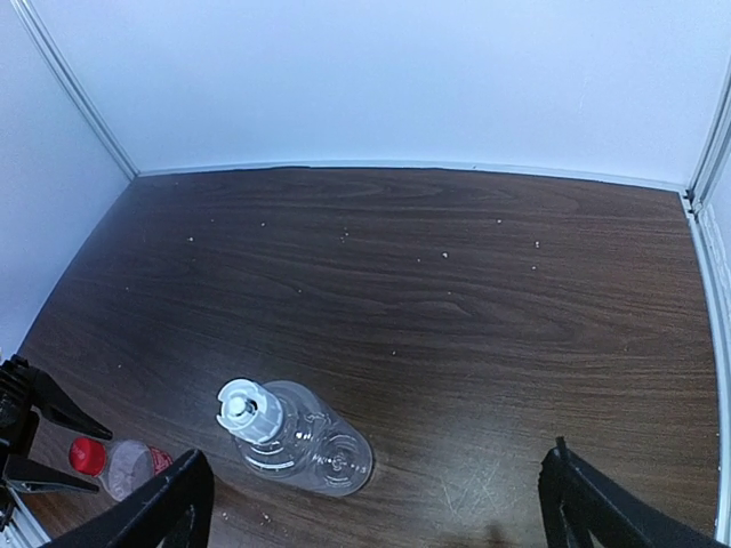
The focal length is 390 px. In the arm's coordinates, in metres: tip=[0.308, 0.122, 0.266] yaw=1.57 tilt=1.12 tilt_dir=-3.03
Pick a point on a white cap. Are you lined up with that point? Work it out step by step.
White cap: pixel (249, 411)
Spot straight below the gripper: (445, 519)
Offset right in the picture ≈ -0.087 m
Offset up in the picture ≈ 0.049 m
Picture right, in the arm's axes = (cos(yaw), sin(yaw)) = (cos(1.57), sin(1.57)) = (0.001, 1.000)
Picture up, in the arm's axes = (-sin(yaw), cos(yaw)) = (-1.000, 0.001)
Move = offset right × picture right + offset up × picture up = -0.087 × (0.001, 1.000) + 0.049 × (-1.000, 0.001) = (-0.049, -0.087) m
Target = tip + move = (0.308, 0.122) + (-0.049, -0.087) = (0.259, 0.035) m
Distance to move = √((-0.049)² + (-0.087)²) = 0.100 m
Lined up (within 0.02 m)? 0.100 ≥ 0.02, so no
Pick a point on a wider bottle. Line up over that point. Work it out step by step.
Wider bottle: pixel (314, 448)
Spot straight below the gripper: (445, 519)
Offset right in the picture ≈ -0.069 m
Offset up in the picture ≈ 0.042 m
Picture right, in the arm's axes = (cos(yaw), sin(yaw)) = (cos(1.57), sin(1.57)) = (0.001, 1.000)
Picture up, in the arm's axes = (-sin(yaw), cos(yaw)) = (-1.000, 0.001)
Move = offset right × picture right + offset up × picture up = -0.069 × (0.001, 1.000) + 0.042 × (-1.000, 0.001) = (-0.042, -0.069) m
Target = tip + move = (0.308, 0.122) + (-0.042, -0.069) = (0.266, 0.053) m
Distance to move = √((-0.042)² + (-0.069)²) = 0.081 m
Lined up before the move (within 0.02 m)? 0.081 ≥ 0.02, so no
